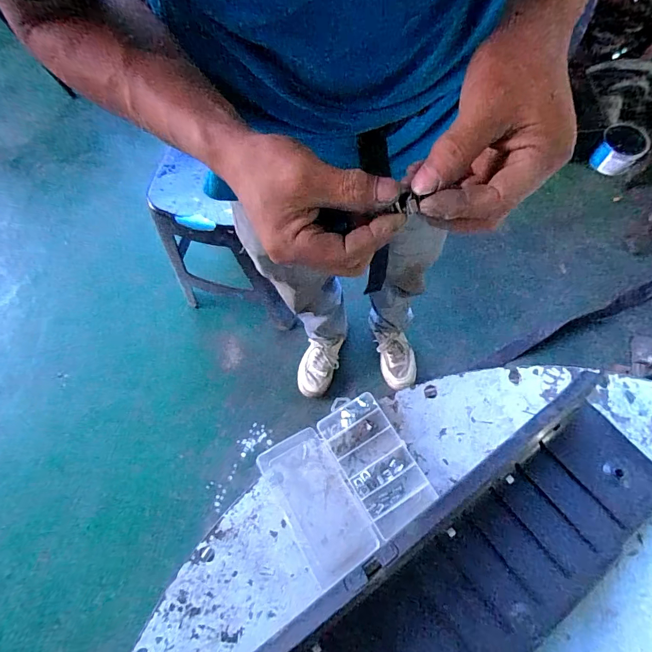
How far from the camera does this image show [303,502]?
62.2 cm

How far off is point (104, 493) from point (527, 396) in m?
1.21

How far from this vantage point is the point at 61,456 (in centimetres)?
125.4

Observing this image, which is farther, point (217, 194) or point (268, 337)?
point (268, 337)

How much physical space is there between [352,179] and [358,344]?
40.17 inches

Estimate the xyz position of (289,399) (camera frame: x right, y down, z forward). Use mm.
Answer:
(-115, 231, 1233)

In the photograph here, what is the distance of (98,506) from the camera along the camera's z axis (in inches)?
46.73

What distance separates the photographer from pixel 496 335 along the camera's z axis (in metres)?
1.29

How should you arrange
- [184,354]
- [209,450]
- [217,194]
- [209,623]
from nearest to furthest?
[217,194] < [209,623] < [209,450] < [184,354]

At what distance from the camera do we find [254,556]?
60.1cm

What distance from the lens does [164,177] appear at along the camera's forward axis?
0.91 metres

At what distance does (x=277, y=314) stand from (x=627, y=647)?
104.6 cm

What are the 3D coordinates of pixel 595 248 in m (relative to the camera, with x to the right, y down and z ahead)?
(0.930, -0.268, 1.367)

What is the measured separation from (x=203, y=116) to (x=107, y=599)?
4.347 feet

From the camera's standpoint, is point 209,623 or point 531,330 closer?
point 209,623

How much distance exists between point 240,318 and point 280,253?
1084 millimetres

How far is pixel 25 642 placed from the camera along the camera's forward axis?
41.74 inches

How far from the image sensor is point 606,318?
128.8 centimetres

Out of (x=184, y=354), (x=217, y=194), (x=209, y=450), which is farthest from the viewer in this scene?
(x=184, y=354)

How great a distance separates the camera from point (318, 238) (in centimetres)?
25.6

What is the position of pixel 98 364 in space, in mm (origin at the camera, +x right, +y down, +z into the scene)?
(-769, 129, 1333)

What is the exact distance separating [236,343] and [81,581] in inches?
31.23
